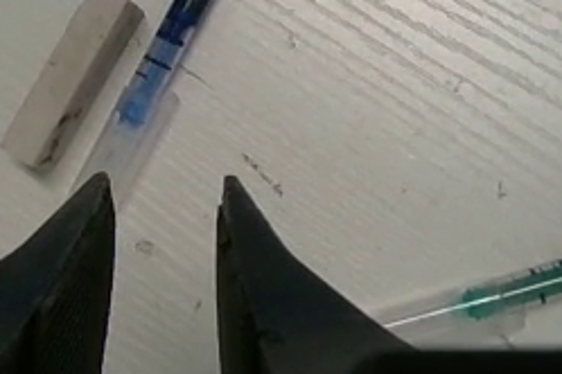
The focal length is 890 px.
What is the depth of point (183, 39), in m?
0.255
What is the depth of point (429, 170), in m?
0.243
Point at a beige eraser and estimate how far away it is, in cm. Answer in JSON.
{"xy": [102, 25], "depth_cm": 24.4}
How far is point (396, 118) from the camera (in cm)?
24.6
